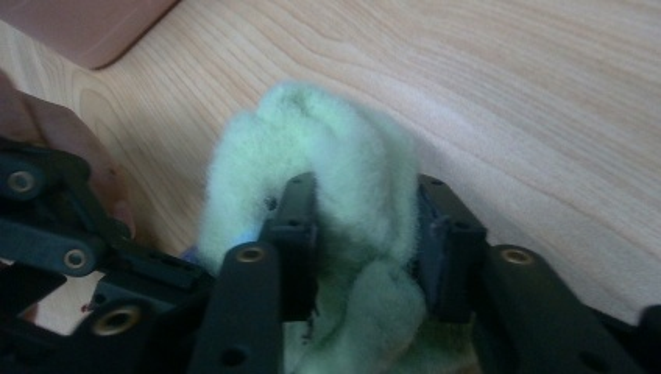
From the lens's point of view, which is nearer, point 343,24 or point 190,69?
point 343,24

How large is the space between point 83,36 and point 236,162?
195 mm

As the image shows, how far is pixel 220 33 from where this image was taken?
0.200m

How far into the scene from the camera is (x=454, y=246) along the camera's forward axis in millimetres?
72

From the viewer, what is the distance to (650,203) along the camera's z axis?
97 mm

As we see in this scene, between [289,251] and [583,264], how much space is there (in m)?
0.086

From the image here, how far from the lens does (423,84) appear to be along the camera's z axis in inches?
5.44

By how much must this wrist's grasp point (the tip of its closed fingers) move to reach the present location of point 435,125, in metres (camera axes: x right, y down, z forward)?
(0.032, -0.030, 0.017)

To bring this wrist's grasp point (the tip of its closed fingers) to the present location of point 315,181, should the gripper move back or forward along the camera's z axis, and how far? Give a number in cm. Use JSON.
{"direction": "back", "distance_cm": 2.4}

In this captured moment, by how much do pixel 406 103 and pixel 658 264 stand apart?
0.303 feet

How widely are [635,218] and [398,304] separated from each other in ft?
0.252

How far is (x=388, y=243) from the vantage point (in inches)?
3.35

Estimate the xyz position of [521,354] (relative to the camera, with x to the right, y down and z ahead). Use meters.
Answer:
(0.028, 0.025, 0.050)

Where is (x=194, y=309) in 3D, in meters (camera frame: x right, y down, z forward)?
(-0.025, 0.022, 0.061)

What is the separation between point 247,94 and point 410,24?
8.5 centimetres

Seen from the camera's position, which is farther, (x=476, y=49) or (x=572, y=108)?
(x=476, y=49)

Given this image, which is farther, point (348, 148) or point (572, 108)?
point (572, 108)

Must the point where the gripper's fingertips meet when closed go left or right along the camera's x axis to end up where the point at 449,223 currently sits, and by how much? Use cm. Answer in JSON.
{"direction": "right", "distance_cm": 1.7}

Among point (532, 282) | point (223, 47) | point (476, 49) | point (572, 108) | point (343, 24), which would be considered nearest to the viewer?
point (532, 282)

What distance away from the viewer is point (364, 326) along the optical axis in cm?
7.6

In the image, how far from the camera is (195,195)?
15.9 centimetres

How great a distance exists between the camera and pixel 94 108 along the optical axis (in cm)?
21.9

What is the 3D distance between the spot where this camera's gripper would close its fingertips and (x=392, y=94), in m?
0.057

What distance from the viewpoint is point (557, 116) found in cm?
11.5

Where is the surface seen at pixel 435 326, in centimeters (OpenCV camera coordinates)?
(2.6, 3.4, 8.3)

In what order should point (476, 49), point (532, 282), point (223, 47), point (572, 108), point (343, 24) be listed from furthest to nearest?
1. point (223, 47)
2. point (343, 24)
3. point (476, 49)
4. point (572, 108)
5. point (532, 282)

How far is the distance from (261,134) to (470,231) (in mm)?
58
